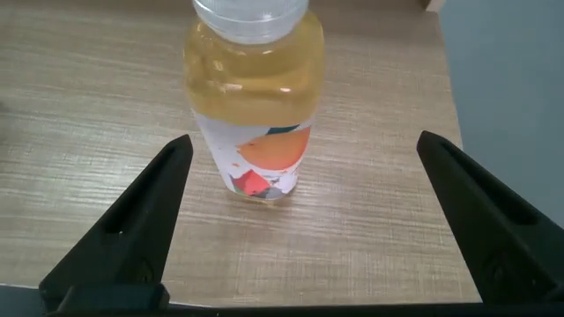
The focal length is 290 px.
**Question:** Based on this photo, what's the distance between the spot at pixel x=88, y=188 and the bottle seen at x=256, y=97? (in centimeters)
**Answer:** ~21.1 cm.

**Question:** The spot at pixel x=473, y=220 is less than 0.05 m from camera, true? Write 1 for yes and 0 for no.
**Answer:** 0

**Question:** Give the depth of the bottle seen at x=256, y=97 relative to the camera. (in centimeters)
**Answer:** ~12.0 cm.

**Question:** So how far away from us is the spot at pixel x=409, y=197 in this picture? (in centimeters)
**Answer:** ~26.5 cm.

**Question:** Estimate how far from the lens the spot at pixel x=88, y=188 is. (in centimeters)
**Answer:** ~24.9 cm.

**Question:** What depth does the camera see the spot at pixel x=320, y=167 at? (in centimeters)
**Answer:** ~27.1 cm.

